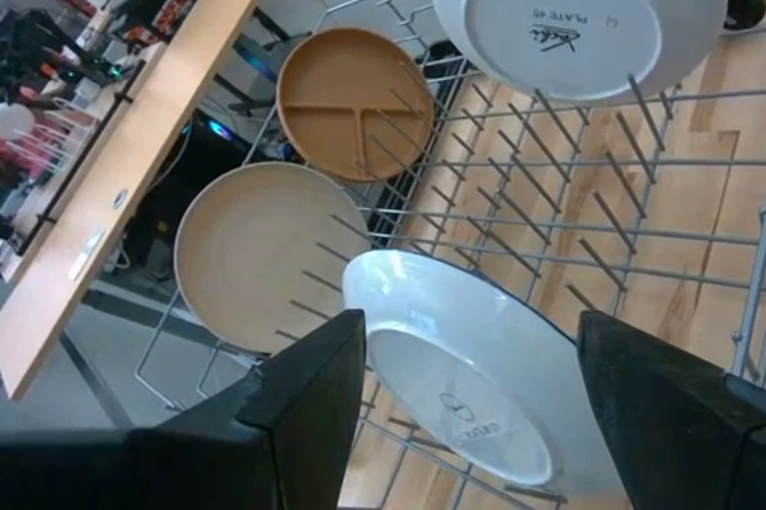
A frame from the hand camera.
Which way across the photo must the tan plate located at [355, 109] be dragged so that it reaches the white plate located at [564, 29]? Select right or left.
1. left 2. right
2.
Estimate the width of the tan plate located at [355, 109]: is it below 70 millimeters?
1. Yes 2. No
2.
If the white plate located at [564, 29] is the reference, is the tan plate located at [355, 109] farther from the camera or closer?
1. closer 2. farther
2.
